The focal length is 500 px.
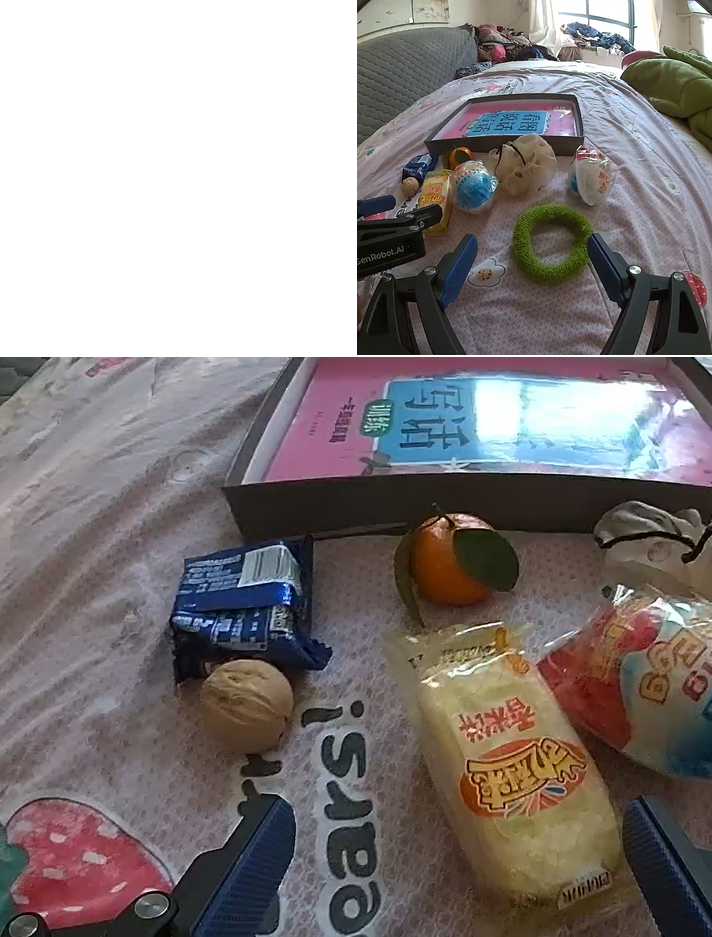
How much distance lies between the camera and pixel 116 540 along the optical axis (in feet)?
0.821

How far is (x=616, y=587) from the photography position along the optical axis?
0.174 m

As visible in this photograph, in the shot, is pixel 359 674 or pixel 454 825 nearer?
pixel 454 825

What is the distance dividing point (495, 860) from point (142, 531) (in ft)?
0.775

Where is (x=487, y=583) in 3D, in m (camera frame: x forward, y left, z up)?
(0.180, -0.048, 0.024)

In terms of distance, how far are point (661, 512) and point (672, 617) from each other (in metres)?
0.086

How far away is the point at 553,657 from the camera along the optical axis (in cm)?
14.3

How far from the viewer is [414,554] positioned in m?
0.187

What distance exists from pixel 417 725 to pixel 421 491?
0.369 ft

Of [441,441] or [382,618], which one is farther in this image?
[441,441]

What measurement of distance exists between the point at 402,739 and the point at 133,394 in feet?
1.324

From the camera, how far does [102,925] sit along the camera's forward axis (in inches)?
2.91

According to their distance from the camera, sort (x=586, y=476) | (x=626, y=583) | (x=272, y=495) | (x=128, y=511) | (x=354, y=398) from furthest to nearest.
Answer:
(x=354, y=398), (x=128, y=511), (x=272, y=495), (x=586, y=476), (x=626, y=583)

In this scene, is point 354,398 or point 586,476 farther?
point 354,398

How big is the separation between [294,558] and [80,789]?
127 mm

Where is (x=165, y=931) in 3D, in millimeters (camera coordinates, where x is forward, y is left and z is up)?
(71, 35, -46)

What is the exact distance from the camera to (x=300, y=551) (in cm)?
21.0

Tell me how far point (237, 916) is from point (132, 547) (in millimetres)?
215

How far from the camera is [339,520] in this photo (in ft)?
0.744

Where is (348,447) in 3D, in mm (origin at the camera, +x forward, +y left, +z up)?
(275, 8, 114)

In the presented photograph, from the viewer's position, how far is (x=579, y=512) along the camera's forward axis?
0.672ft

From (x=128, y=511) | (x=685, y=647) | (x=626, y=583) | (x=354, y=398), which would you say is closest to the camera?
(x=685, y=647)

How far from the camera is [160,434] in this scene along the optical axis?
319 mm
